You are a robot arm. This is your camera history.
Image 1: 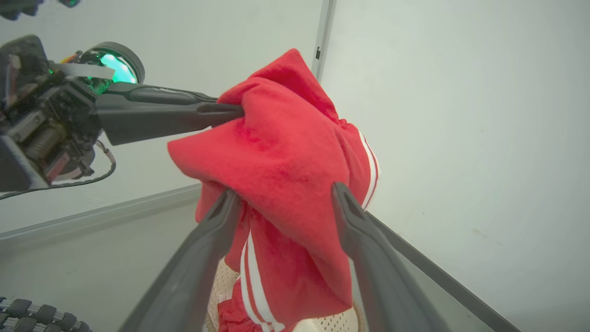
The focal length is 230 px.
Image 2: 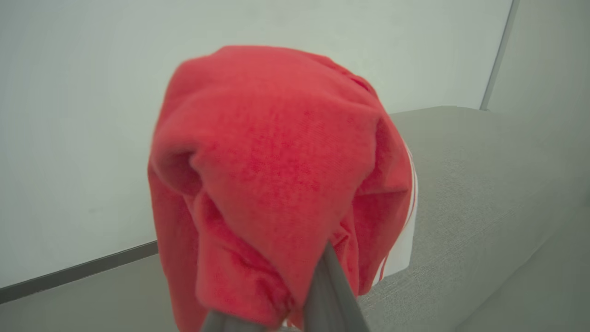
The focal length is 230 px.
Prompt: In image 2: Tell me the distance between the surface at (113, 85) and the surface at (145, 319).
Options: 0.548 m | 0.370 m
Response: 0.548 m

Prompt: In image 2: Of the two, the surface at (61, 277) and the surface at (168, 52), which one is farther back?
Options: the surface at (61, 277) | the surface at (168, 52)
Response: the surface at (61, 277)

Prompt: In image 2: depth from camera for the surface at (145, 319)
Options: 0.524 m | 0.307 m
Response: 0.524 m

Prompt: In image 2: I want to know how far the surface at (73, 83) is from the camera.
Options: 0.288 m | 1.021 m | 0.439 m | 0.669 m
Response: 0.439 m

